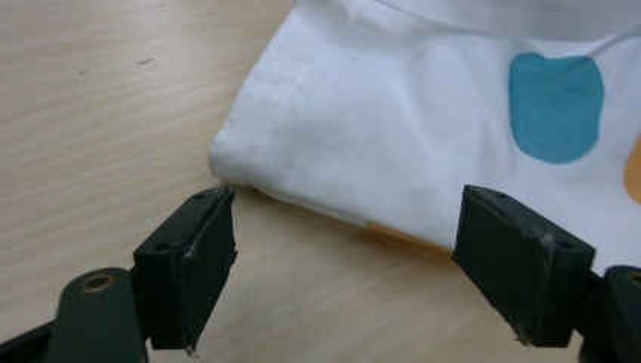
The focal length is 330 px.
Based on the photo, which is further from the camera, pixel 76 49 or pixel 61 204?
pixel 76 49

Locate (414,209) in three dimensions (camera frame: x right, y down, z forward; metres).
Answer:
(0.042, 0.012, 0.145)

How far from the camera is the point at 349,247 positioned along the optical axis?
0.491 feet

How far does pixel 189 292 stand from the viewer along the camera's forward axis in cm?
6.9

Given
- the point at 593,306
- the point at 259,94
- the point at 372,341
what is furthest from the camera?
the point at 259,94

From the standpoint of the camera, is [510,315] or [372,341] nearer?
[510,315]

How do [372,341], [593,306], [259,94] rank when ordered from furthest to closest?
[259,94] → [372,341] → [593,306]

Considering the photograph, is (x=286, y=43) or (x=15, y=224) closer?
(x=15, y=224)

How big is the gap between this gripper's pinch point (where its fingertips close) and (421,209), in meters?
0.046

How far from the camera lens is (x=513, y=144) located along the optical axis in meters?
0.182

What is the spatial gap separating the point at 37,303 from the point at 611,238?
10.07 inches

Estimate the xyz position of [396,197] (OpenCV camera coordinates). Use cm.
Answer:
(3.4, 0.7, 14.9)

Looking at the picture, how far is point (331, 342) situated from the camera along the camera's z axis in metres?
0.127

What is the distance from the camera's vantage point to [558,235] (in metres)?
0.069

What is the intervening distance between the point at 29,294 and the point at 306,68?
0.154 m

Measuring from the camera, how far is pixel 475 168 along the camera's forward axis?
163 millimetres

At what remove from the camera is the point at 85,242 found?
137mm

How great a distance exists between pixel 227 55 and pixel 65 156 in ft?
0.353

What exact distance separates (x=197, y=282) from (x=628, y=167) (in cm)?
23.1

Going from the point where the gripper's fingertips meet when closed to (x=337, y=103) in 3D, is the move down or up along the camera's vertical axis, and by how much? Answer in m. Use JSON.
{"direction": "up", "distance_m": 0.046}

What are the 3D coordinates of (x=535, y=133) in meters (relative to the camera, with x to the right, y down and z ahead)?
(0.125, -0.028, 0.190)

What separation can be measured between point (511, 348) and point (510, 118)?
12.4cm

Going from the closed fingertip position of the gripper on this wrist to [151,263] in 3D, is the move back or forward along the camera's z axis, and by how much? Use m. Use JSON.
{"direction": "back", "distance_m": 0.049}

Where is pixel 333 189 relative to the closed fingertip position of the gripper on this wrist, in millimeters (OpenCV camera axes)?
(-4, -4, 35)

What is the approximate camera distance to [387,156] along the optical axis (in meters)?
0.156

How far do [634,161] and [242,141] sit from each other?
217 mm

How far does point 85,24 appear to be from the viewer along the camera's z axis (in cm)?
21.0
